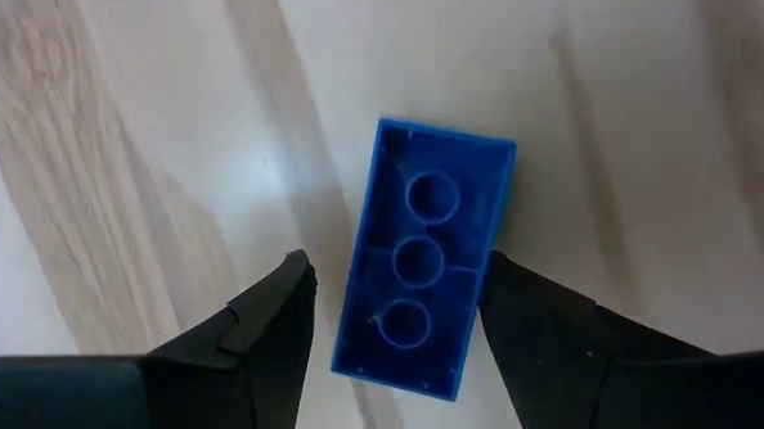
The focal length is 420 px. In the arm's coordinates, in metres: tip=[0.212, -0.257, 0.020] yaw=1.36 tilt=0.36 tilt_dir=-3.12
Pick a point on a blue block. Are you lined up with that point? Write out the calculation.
Blue block: at (439, 170)
Spot straight below the gripper: (394, 273)
Offset right in the picture: about 0.010 m
Offset up in the picture: about 0.026 m
Picture right, in the arm's axes = (cos(yaw), sin(yaw)) = (cos(1.36), sin(1.36)) = (0.209, 0.978)
Picture up, in the arm's axes = (-sin(yaw), cos(yaw)) = (-0.978, 0.209)
Move = offset right * picture right + offset up * picture up = 0.010 * (0.209, 0.978) + 0.026 * (-0.978, 0.209) = (-0.023, 0.015) m
New position = tip + move = (0.212, -0.257) + (-0.023, 0.015) = (0.189, -0.242) m
Distance to move = sqrt((-0.023)^2 + 0.015^2) = 0.027 m
Lined up (within 0.02 m)? 0.027 >= 0.02, so no
